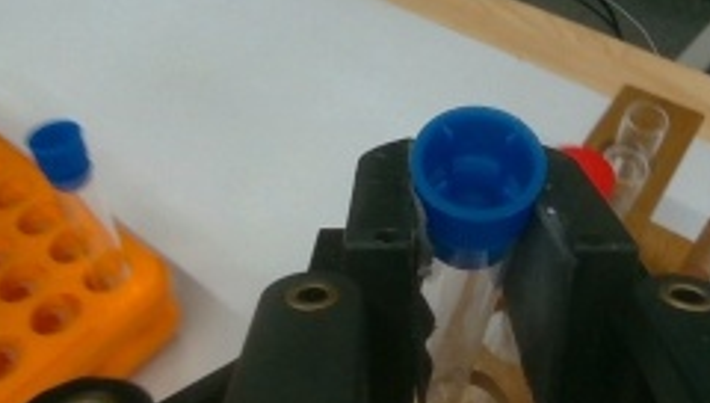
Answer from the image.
Q: Taking depth into account, what's the distance between the point at (566, 238) and the point at (563, 315)?
A: Looks like 0.009m.
Q: How far into the scene is the point at (170, 7), counting from the camera?
A: It's 0.473m away.
Q: Could you check if the point at (566, 238) is closer to the camera than 0.043m?
A: no
